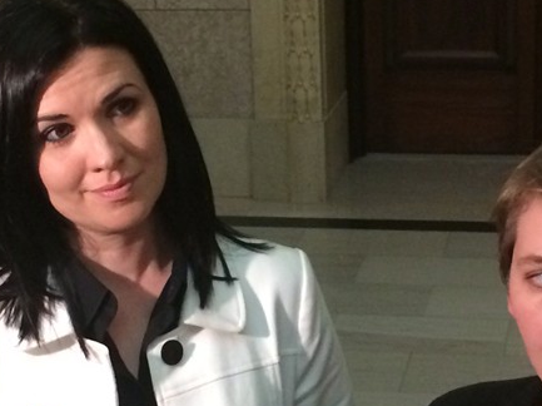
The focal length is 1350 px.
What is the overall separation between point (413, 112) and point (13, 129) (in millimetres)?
4930

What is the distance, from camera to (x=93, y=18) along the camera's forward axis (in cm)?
173

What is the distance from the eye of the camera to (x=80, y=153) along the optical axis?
67.2 inches

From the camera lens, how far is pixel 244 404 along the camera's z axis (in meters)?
1.80

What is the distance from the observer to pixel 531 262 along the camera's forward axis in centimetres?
132

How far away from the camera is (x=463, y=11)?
6316 millimetres

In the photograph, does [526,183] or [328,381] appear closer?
[526,183]

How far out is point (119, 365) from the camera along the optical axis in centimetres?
179

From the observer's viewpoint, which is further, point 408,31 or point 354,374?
point 408,31

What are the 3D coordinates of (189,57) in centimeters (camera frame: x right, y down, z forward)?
(-35, -63, 588)

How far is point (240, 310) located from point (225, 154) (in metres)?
4.14

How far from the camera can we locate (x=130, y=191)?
5.66ft

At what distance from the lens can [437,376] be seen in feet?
13.5

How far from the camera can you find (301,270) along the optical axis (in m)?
1.87

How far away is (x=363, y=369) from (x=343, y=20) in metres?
2.58

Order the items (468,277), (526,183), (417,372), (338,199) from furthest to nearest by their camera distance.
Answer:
(338,199) → (468,277) → (417,372) → (526,183)

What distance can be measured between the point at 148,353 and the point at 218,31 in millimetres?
4142

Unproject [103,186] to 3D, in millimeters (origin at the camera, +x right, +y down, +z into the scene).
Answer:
(-210, -21, 1704)

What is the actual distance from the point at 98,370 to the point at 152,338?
0.27ft

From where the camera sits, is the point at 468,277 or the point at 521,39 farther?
the point at 521,39

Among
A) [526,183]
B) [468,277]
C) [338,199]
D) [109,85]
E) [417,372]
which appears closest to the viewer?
[526,183]

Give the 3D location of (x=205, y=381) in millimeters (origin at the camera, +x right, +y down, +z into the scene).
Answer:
(-86, 236, 1789)

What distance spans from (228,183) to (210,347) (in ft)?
13.7
